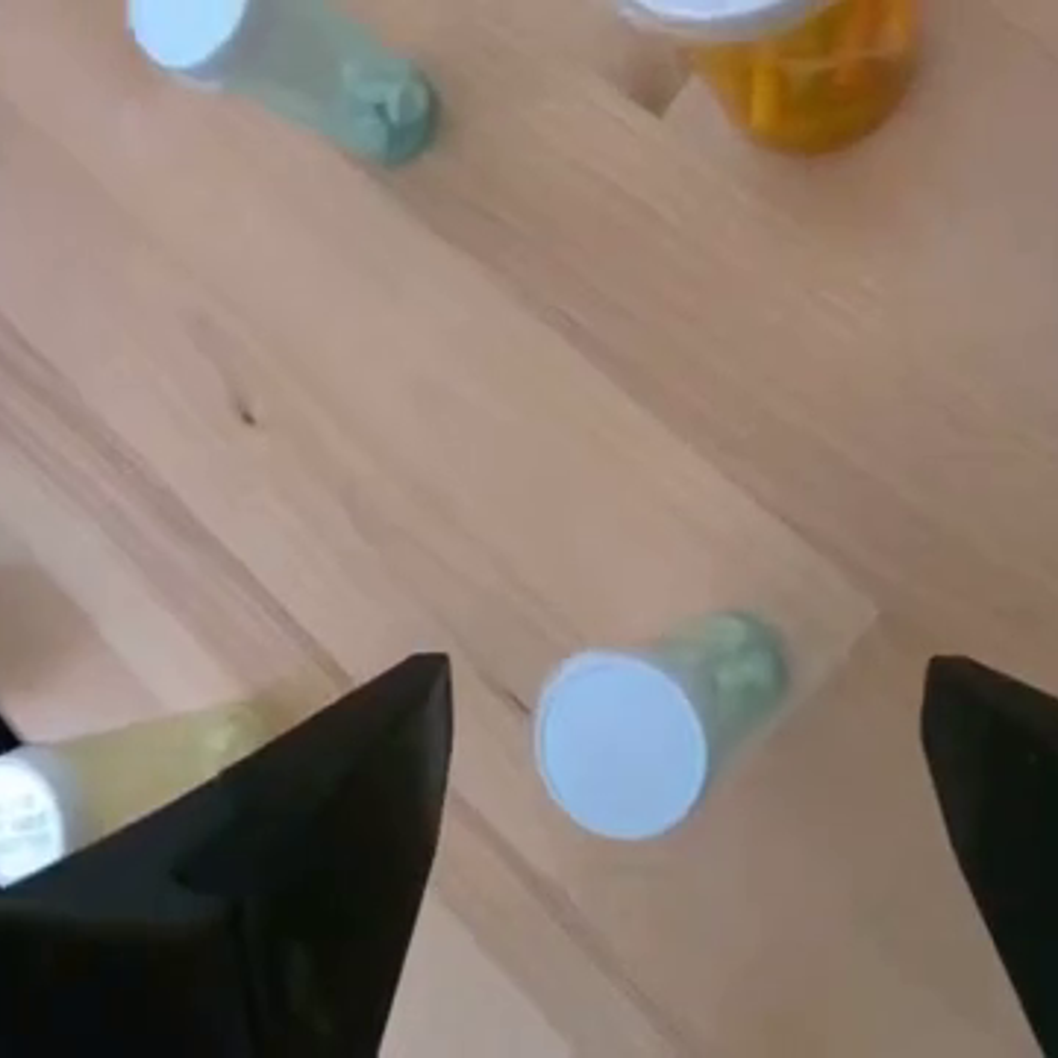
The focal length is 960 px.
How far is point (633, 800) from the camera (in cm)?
13.5
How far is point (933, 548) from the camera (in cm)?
17.8
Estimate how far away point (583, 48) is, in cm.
19.8
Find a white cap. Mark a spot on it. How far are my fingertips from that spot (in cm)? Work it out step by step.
Where the fingertips would meet: at (704, 692), depth ≈ 10.9 cm
White cap: at (621, 739), depth ≈ 13.6 cm
Forward = object depth − fingertip depth = 13.6 − 10.9 = 2.7 cm
Right of the fingertips ≈ -0.9 cm
Down from the fingertips ≈ 1.1 cm
Straight-line distance = √(forward² + right² + down²) = √(2.7² + (-0.9)² + 1.1²) = 3.1 cm
